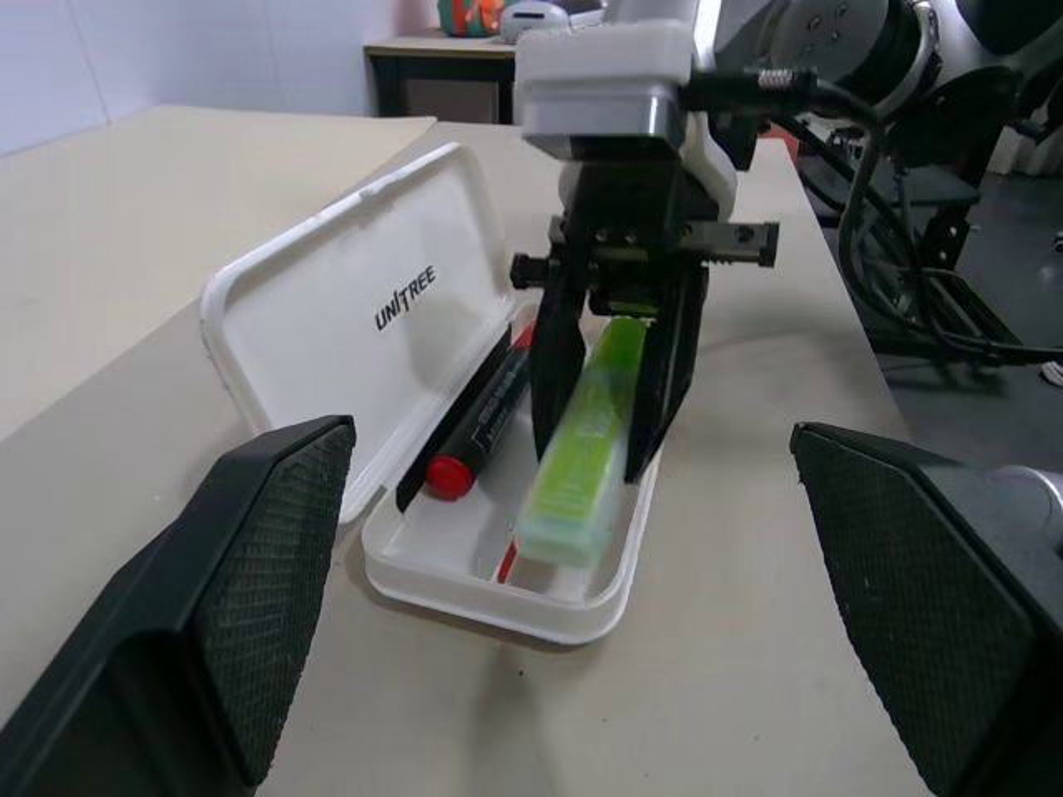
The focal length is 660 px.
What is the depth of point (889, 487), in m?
0.077
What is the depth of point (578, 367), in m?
0.241
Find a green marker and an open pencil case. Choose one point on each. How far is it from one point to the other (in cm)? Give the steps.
Green marker: pixel (585, 439), depth ≈ 21.6 cm
Open pencil case: pixel (401, 306), depth ≈ 23.5 cm
Gap across the image ≈ 7.9 cm
Depth gap = 23.5 - 21.6 = 1.9 cm
Straight-line distance = √(gap across the image² + depth gap²) = √(7.9² + 1.9²) = 8.1 cm
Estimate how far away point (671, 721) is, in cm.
17.4
